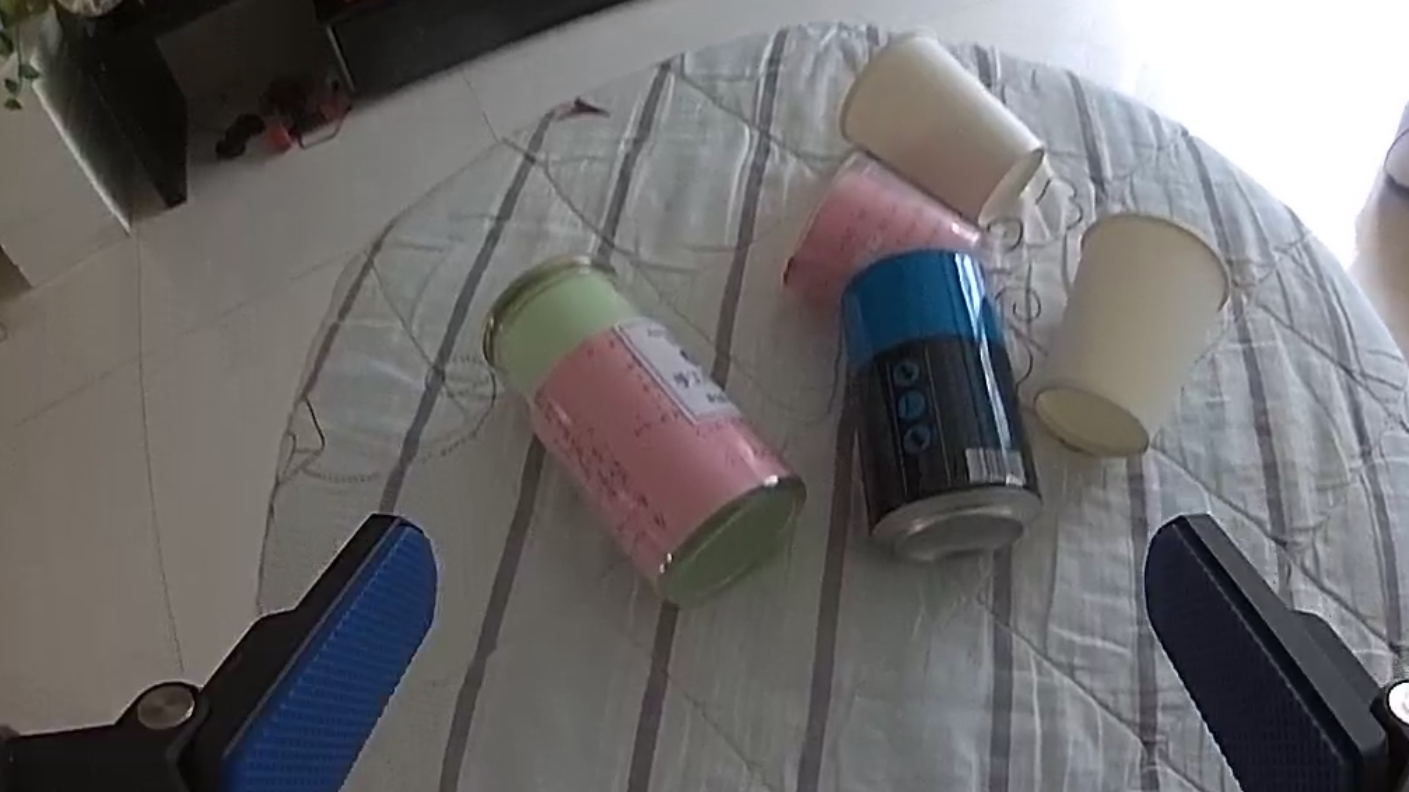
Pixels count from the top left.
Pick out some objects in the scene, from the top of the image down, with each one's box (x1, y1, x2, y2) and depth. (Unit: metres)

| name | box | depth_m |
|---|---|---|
| white paper cup | [840, 34, 1047, 224] | 0.418 |
| pink object | [784, 153, 982, 308] | 0.368 |
| white paper cup | [1033, 213, 1229, 456] | 0.338 |
| blue and black can | [842, 252, 1041, 560] | 0.293 |
| pink and green can | [484, 257, 805, 606] | 0.290 |
| pink object | [532, 318, 800, 600] | 0.292 |

